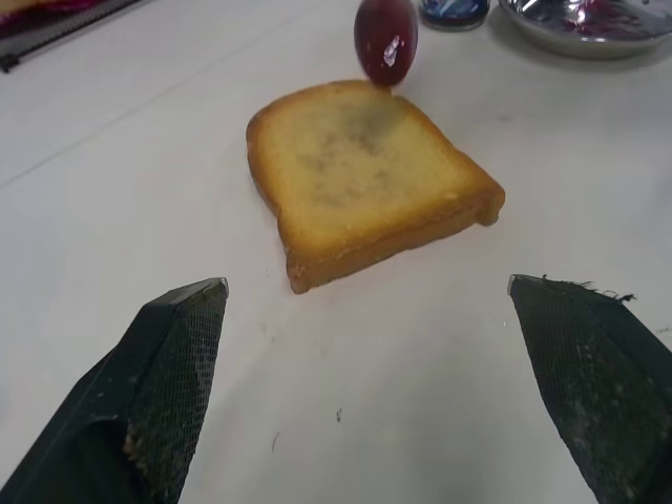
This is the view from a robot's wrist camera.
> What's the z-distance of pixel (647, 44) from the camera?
10.7in
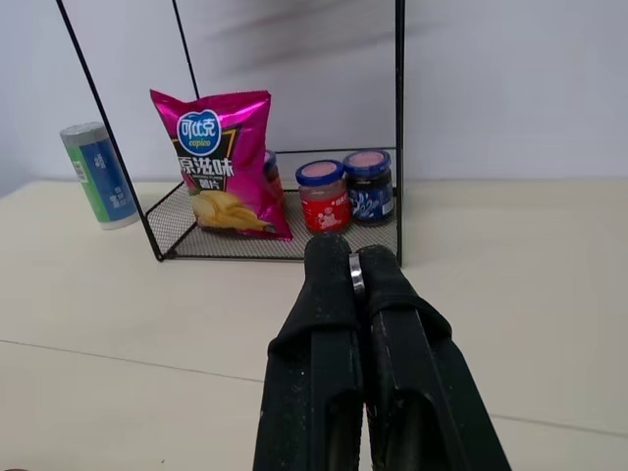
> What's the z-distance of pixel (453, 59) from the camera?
19.1in
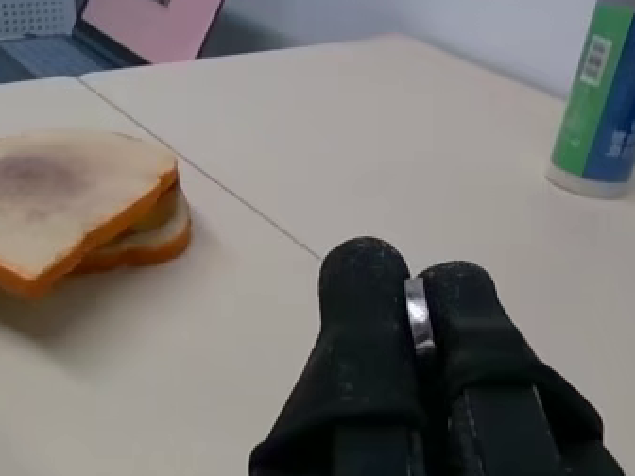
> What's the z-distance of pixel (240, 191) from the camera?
18.7in
